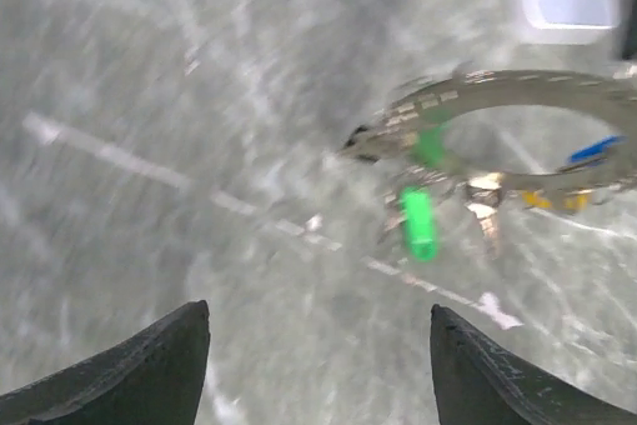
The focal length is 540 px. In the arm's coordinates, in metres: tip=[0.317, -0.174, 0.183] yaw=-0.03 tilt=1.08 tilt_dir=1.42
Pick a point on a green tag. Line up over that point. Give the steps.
Green tag: at (417, 206)
Where the gripper would land: (268, 332)
Offset right in the image ≈ 0.091 m
Offset up in the image ≈ 0.080 m
Image right, in the arm's axes = (cos(yaw), sin(yaw)) = (cos(-0.03), sin(-0.03)) = (1.000, -0.030)
Image up, in the arm's axes = (-sin(yaw), cos(yaw)) = (0.030, 1.000)
Move = offset right * image right + offset up * image up = 0.091 * (1.000, -0.030) + 0.080 * (0.030, 1.000) = (0.093, 0.077) m
New position = tip + move = (0.317, -0.174) + (0.093, 0.077) = (0.410, -0.097) m
Length of the move = sqrt(0.093^2 + 0.077^2) = 0.121 m
Lined up already (within 0.02 m)? 0.121 >= 0.02, so no
